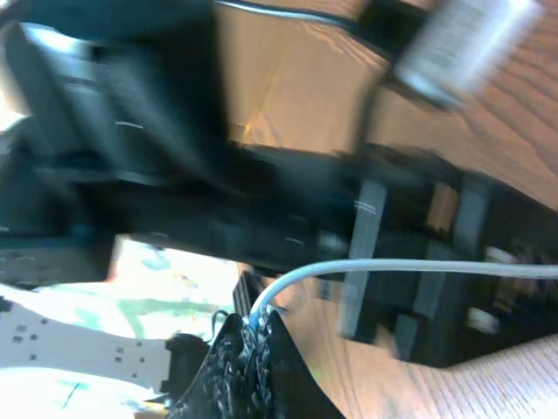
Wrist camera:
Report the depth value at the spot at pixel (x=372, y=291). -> About 0.129 m from the camera.
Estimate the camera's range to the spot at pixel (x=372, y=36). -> Maybe 0.160 m.
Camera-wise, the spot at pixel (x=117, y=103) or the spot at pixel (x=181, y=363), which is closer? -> It looks like the spot at pixel (x=117, y=103) is nearer.
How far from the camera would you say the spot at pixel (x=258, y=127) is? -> It's 0.845 m away.
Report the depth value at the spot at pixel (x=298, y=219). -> It's roughly 0.151 m from the lens.
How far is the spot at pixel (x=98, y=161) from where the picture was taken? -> 0.132 m from the camera.
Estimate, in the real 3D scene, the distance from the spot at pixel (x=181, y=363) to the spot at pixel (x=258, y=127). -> 0.545 m
